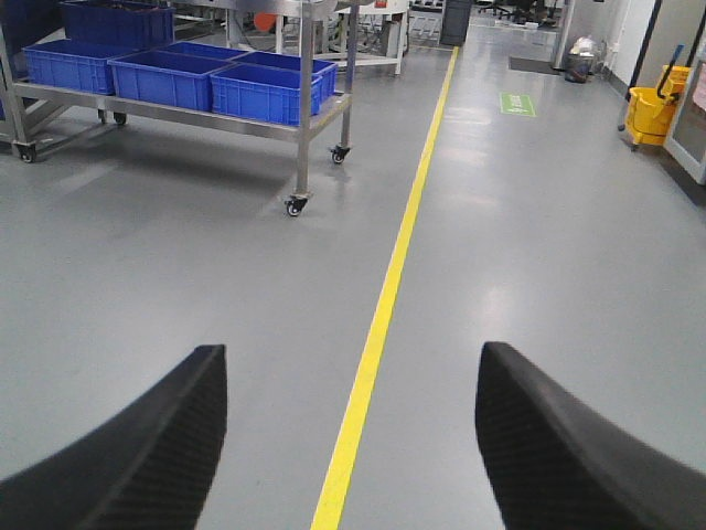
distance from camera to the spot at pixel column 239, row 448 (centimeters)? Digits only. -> 134.8
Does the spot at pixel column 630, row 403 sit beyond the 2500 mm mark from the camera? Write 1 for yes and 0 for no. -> 0
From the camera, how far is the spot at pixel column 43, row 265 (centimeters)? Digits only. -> 196.6
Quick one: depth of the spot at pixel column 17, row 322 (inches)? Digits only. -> 66.1
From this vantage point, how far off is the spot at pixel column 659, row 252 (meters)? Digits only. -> 2.500
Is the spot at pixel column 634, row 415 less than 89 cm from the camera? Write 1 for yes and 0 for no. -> 0
